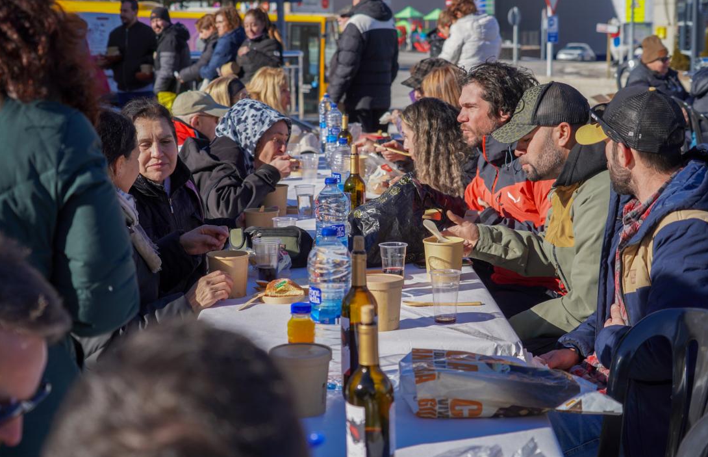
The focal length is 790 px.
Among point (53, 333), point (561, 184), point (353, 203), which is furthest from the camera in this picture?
point (353, 203)

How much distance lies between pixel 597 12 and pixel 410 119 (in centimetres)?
4791

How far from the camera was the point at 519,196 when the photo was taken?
159 inches

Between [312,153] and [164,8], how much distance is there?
5457 millimetres

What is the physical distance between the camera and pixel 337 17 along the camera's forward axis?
12171 millimetres

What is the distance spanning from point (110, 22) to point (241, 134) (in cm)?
859

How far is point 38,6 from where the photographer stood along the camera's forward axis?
62.0 inches

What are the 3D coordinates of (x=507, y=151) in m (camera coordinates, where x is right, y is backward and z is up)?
(0.80, -4.10, 0.40)

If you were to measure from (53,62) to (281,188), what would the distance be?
2.79 m

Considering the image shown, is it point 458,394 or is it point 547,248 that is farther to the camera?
point 547,248

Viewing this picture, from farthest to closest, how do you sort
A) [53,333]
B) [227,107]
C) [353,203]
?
[227,107] → [353,203] → [53,333]

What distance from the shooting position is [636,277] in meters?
2.56

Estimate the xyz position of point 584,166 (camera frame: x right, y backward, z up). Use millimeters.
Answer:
(943, -3217, 253)

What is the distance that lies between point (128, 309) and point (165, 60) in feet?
28.4

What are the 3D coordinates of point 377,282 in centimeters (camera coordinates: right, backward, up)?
(7, -229, -16)

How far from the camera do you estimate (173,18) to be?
14.7 metres

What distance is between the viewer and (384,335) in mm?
2313

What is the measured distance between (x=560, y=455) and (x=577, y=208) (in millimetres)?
1779

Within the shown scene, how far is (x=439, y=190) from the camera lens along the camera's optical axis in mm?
4445

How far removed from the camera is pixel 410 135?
461cm

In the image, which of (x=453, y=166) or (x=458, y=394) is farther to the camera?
(x=453, y=166)

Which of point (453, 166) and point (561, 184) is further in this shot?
point (453, 166)

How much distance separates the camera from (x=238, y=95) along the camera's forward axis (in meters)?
6.61
